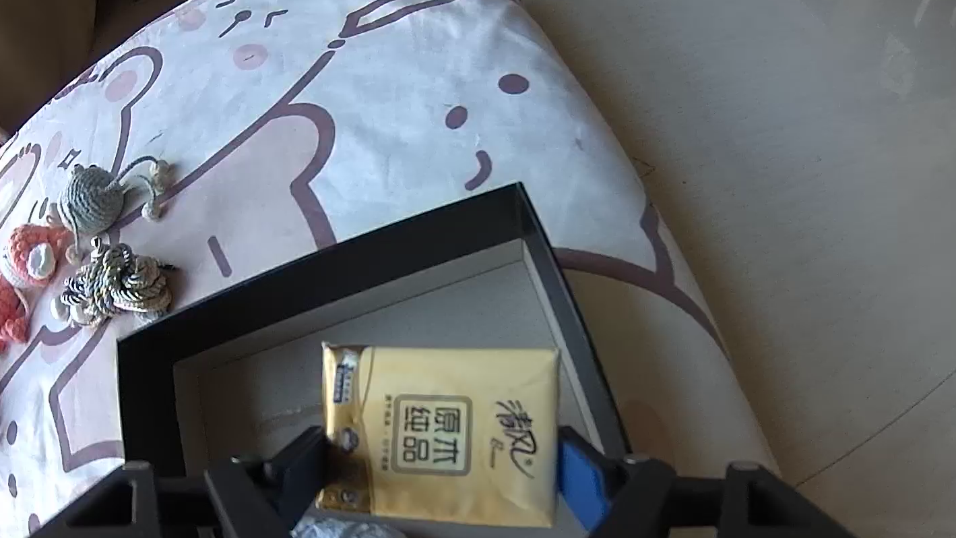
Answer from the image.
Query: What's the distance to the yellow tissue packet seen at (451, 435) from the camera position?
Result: 12.4cm
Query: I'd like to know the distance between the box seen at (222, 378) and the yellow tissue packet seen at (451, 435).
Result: 17.3cm
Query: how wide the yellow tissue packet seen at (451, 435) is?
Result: 6.0cm
